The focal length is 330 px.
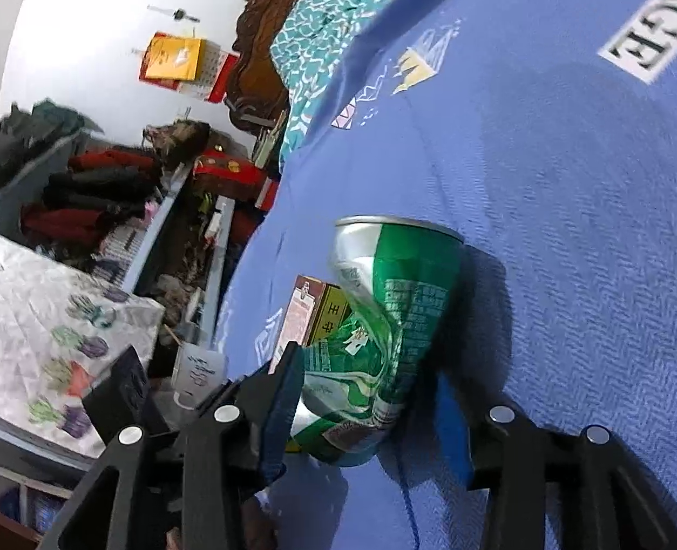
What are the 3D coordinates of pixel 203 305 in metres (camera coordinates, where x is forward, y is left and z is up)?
(1.317, 0.567, -0.126)

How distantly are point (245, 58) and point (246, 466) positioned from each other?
2326 millimetres

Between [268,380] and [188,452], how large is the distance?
0.04m

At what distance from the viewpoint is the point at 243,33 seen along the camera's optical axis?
1.67 m

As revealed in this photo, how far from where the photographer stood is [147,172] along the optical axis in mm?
1648

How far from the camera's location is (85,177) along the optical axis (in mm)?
1413

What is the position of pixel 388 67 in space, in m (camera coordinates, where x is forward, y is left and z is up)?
(0.362, -0.060, 0.264)

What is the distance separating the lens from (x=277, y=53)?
1665 mm

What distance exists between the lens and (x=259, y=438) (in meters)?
0.07

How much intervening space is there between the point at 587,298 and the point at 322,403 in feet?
0.36

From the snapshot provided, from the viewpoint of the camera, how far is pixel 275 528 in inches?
8.67

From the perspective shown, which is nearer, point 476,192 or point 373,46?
point 476,192

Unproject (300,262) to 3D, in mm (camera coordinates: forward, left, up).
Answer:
(350, 39, 13)

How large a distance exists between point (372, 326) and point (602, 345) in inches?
3.13

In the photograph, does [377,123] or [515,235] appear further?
[377,123]

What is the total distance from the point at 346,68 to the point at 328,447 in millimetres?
487

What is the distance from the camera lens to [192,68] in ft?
5.64

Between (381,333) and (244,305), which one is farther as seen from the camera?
(244,305)

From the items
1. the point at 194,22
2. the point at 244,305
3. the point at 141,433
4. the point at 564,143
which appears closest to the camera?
the point at 141,433

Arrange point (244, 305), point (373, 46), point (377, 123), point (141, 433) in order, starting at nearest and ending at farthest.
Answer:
point (141, 433) < point (377, 123) < point (373, 46) < point (244, 305)

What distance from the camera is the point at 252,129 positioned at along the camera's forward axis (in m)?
2.11

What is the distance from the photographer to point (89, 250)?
4.022ft

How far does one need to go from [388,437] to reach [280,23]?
2.26 meters
